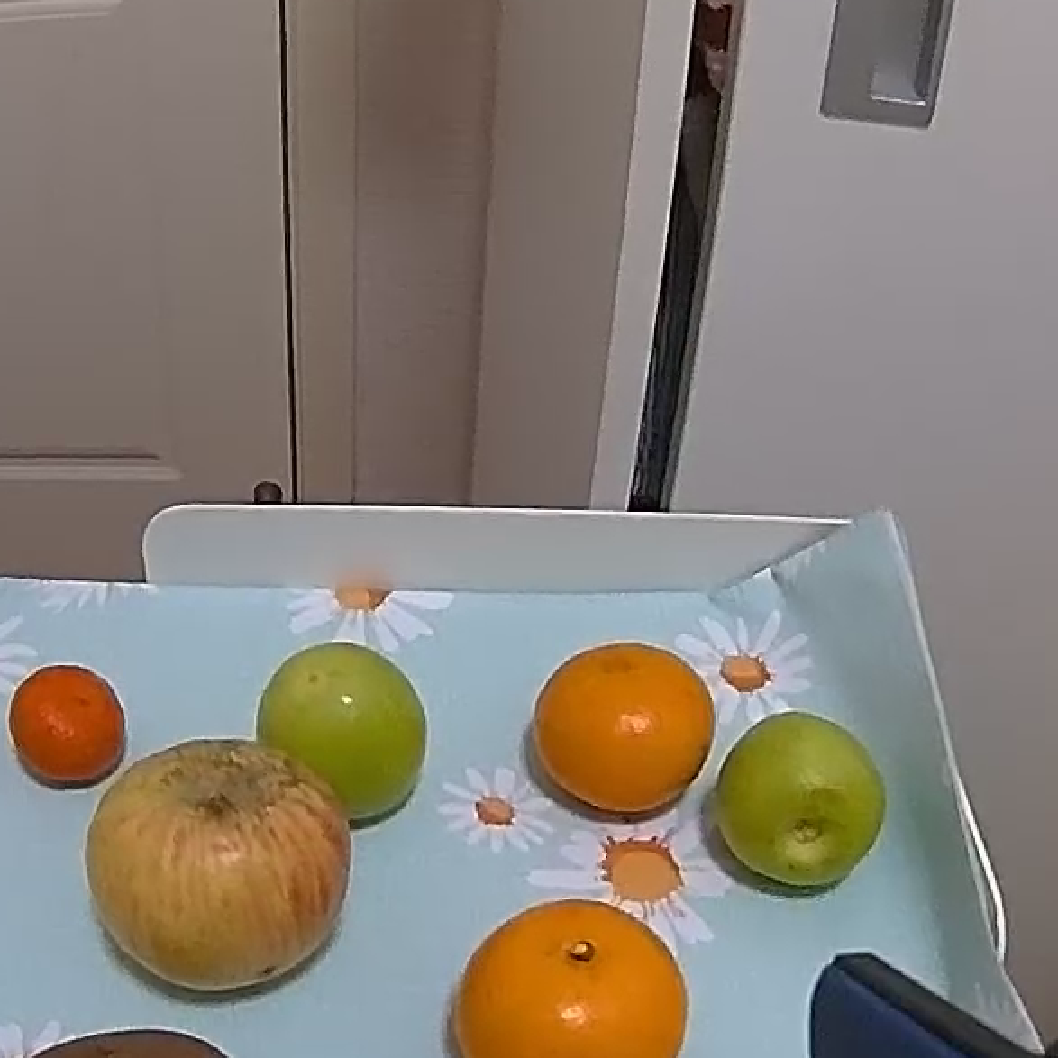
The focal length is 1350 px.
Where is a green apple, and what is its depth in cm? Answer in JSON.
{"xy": [341, 705], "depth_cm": 41.0}
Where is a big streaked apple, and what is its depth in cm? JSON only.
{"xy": [220, 862], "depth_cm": 34.8}
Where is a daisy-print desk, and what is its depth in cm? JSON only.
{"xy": [67, 624], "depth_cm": 50.4}
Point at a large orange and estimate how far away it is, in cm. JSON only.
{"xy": [572, 1012], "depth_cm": 33.1}
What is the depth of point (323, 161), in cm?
129.3
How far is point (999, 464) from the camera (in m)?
0.565
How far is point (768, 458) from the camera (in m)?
0.566
